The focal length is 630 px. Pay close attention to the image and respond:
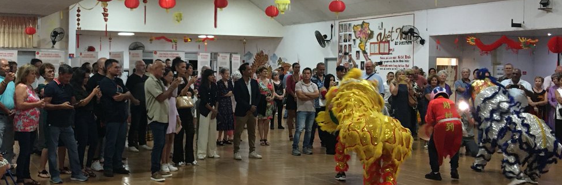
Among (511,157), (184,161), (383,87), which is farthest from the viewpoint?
(383,87)

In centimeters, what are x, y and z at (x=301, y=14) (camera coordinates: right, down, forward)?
(66, -255, 2074)

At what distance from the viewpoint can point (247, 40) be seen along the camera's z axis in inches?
956

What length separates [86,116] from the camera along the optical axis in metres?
7.50

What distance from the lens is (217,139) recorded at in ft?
38.0

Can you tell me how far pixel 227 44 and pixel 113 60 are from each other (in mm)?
16625

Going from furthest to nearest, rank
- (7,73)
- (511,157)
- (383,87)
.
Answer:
(383,87), (511,157), (7,73)

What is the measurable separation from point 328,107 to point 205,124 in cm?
216

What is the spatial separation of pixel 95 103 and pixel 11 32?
29.5ft

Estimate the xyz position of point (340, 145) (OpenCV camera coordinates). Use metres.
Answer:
(0.67, 0.60, 7.13)

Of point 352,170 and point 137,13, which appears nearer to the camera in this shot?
point 352,170

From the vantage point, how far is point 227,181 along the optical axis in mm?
7550

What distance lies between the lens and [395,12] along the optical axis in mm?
17388

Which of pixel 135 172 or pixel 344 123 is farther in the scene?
pixel 135 172

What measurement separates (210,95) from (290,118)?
341 cm

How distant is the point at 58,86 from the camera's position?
23.3 feet

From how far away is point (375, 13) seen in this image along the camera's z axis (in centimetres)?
1801

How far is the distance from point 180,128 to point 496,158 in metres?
4.97

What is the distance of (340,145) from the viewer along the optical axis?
7118 millimetres

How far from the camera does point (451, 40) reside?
16.8 meters

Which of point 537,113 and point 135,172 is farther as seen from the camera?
point 537,113

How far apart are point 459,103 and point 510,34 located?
7.56 m

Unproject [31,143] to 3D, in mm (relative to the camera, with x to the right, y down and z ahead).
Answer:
(-2741, 563, 6948)
